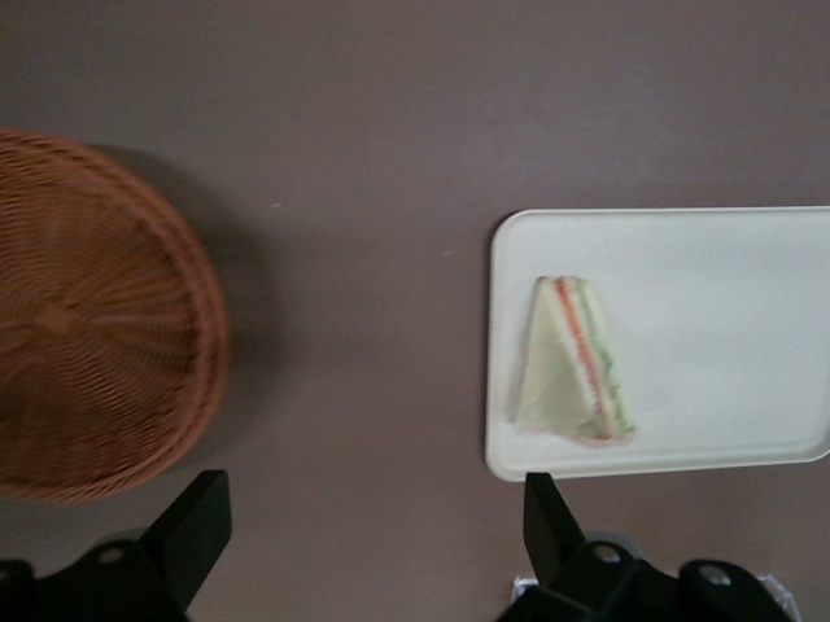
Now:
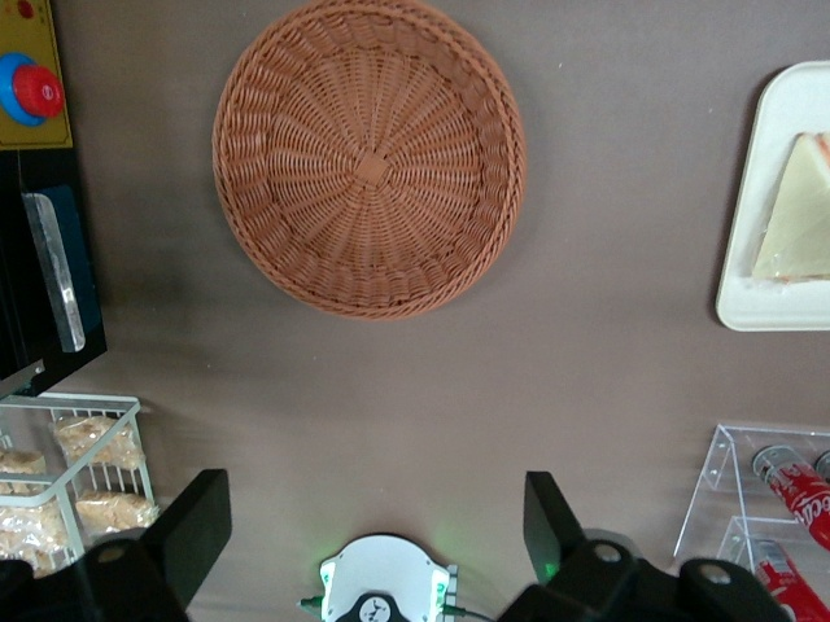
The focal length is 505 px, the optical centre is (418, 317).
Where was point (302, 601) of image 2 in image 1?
out of view
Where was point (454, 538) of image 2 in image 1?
out of view
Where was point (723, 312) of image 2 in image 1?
[494, 461]
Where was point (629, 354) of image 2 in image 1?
[404, 509]
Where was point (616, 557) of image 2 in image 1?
on the gripper
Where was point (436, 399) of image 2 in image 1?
hidden
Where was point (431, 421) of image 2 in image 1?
hidden
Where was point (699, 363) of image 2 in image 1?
[482, 514]
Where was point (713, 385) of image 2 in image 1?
[502, 536]
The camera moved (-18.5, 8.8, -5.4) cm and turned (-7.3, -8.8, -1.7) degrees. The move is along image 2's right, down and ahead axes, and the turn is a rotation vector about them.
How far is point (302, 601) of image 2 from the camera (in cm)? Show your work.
Same point in image 1: out of view, so can't triangulate
Estimated depth ≈ 77.2 cm
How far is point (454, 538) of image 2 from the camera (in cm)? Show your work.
Same point in image 1: out of view, so can't triangulate
Estimated depth ≈ 71.3 cm
